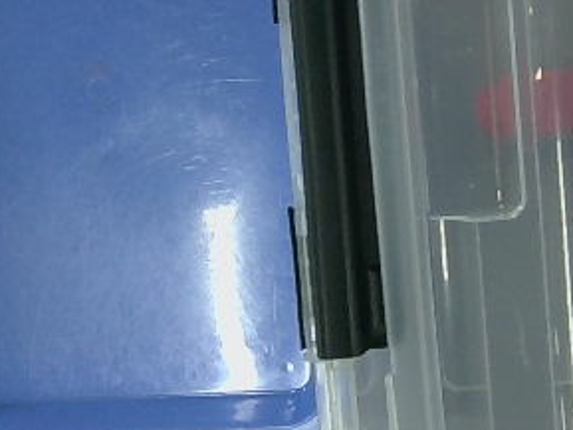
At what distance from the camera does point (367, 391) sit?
34.1cm

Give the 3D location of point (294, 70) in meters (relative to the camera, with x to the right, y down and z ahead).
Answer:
(0.003, -0.052, 0.330)

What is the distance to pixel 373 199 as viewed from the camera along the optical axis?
33.3 centimetres

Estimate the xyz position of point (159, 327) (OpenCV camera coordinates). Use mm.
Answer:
(-69, 63, 526)

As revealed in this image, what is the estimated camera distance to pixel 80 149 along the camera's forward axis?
522 millimetres

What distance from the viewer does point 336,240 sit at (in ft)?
1.086

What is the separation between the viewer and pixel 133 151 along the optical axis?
0.518 m

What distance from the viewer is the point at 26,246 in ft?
1.747

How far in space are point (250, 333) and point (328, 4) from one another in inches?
9.56

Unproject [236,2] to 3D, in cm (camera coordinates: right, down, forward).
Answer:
(-2.6, -11.5, 50.2)

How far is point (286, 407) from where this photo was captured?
0.513 m

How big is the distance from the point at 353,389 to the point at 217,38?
0.240 m

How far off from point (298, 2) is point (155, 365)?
27.0cm

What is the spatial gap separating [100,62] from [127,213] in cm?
8.4

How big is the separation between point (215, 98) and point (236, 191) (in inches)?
2.06

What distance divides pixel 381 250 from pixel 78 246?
0.798 ft

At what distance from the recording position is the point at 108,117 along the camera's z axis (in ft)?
1.701

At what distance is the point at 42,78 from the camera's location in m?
0.522
